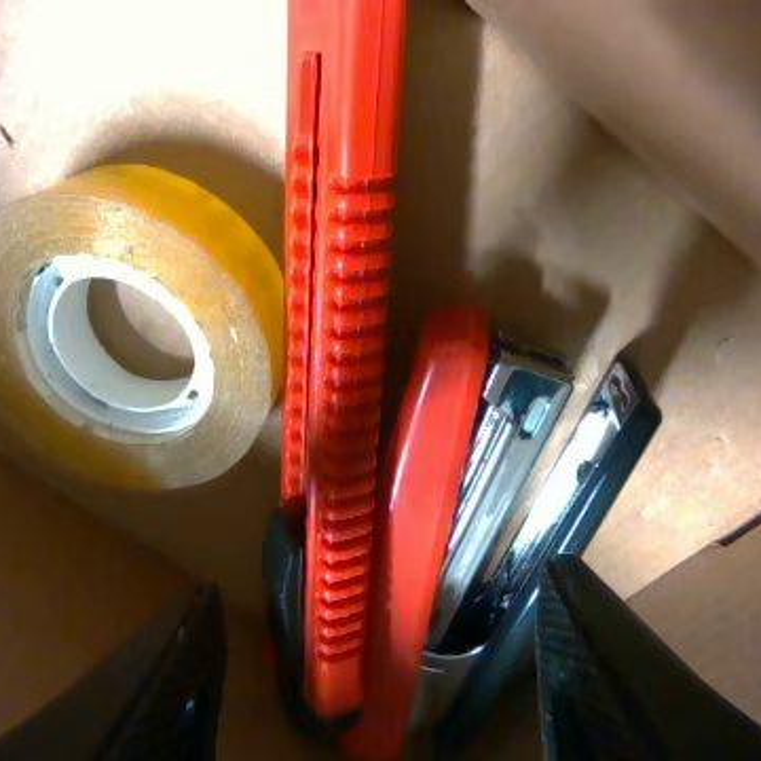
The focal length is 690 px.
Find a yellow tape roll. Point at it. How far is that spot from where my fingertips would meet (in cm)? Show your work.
Where the fingertips would meet: pixel (356, 629), depth ≈ 9.5 cm
Yellow tape roll: pixel (132, 229), depth ≈ 10.7 cm
Forward = object depth - fingertip depth = 10.7 - 9.5 = 1.2 cm
Right of the fingertips ≈ -3.5 cm
Down from the fingertips ≈ -5.8 cm
Total distance = √(forward² + right² + down²) = √(1.2² + (-3.5)² + (-5.8)²) = 6.9 cm
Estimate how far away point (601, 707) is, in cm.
6.0
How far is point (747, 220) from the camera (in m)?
0.11
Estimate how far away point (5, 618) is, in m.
0.13
